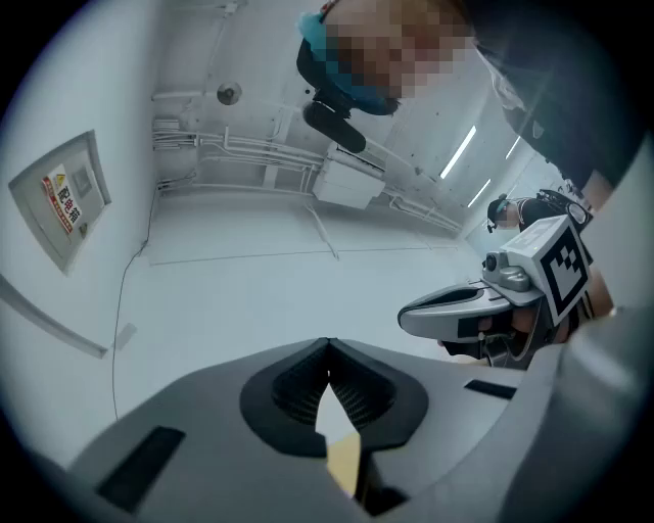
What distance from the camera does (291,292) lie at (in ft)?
3.696

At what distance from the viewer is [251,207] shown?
1600 millimetres

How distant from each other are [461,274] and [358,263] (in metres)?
2.910

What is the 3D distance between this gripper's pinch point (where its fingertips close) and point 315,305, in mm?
1057

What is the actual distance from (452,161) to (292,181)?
2959 millimetres

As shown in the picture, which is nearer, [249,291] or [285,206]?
[249,291]

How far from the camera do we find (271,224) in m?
1.543

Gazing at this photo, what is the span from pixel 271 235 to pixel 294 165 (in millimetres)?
967

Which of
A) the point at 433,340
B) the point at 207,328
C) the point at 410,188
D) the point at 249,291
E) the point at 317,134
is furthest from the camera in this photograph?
the point at 410,188

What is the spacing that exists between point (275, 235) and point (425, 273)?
7.062 feet

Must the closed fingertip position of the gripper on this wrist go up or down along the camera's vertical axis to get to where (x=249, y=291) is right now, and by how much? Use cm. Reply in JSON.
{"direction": "down", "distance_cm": 15.2}

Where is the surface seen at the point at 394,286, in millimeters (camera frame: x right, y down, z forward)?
(751, 270, 1621)

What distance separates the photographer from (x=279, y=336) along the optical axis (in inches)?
34.86

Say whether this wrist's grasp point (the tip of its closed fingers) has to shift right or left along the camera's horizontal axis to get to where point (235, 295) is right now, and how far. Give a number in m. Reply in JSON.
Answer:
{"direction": "left", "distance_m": 0.629}

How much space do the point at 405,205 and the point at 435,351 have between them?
232.1 cm

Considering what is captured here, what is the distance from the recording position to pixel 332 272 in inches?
55.92

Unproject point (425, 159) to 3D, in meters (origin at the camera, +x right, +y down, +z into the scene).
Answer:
(2.026, -2.119, 2.515)

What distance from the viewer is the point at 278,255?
130.9cm

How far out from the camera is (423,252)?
2574 millimetres

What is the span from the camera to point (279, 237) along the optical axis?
1.459 metres

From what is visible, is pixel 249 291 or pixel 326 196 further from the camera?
pixel 326 196

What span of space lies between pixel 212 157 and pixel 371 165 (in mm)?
1875

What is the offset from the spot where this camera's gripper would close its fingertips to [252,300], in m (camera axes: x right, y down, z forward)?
(-0.512, 0.209, 0.859)

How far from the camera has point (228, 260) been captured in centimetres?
108.3

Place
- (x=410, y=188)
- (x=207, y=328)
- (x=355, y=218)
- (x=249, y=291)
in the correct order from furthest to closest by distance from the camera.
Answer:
(x=410, y=188), (x=355, y=218), (x=249, y=291), (x=207, y=328)

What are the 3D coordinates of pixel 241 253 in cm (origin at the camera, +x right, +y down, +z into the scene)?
(-70.3, -7.0, 117.0)

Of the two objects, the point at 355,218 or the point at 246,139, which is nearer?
the point at 246,139
